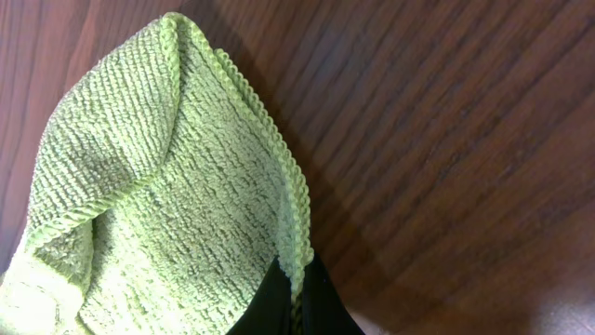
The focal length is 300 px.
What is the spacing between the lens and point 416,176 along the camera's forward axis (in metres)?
0.077

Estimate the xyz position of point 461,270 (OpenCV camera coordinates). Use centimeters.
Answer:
(4.2, 2.6, 7.5)

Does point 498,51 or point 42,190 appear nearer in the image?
point 498,51

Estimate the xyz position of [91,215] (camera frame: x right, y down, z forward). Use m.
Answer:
(-0.066, 0.016, 0.098)

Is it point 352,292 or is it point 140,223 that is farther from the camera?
point 140,223

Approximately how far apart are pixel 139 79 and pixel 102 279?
3.56 inches

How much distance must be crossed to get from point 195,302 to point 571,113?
0.122 meters

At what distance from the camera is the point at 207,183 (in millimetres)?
100

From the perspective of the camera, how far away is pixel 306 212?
0.085 metres

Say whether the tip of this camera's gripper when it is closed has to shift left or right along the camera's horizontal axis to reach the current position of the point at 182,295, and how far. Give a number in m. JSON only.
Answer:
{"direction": "left", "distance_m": 0.042}

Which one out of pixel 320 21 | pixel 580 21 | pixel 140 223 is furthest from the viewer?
pixel 140 223

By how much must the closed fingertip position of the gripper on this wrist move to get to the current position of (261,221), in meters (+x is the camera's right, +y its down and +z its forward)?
(-0.010, -0.017, 0.002)

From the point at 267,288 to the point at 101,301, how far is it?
104mm

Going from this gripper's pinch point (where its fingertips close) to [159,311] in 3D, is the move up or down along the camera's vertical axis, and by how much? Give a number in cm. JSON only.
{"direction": "down", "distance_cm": 2.3}

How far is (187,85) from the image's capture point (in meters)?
0.095

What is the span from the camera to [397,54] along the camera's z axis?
7.5 cm

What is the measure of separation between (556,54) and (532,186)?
0.091ft

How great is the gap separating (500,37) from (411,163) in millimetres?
33

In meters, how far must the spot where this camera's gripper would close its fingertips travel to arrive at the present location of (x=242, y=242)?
0.020

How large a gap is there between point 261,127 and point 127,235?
0.233 feet

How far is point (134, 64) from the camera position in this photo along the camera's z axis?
0.296 ft

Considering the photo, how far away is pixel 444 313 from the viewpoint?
0.079m

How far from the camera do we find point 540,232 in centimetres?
6.7

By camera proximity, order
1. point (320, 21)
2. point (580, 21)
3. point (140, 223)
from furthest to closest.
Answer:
point (140, 223), point (320, 21), point (580, 21)

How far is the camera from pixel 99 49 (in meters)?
0.130

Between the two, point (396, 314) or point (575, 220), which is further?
point (396, 314)

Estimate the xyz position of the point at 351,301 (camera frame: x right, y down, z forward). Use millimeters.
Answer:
(17, 41, 91)
